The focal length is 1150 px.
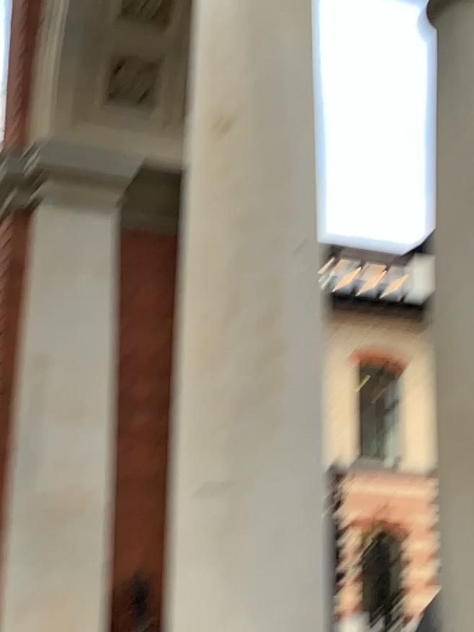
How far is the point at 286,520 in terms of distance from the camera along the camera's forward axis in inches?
104

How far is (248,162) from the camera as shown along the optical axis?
287 centimetres

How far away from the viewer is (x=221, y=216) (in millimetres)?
2841

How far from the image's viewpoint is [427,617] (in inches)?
112

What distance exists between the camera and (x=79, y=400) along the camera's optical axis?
4.81 metres

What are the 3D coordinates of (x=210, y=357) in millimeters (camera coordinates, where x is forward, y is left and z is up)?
(2746, 64, -99)

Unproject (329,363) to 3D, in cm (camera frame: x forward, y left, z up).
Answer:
(287, -23, -12)

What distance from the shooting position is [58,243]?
195 inches

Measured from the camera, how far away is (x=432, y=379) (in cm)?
311

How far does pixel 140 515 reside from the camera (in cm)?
475

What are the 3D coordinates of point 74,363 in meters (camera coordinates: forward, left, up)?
(4.85, 0.68, -0.20)

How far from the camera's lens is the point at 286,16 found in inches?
117
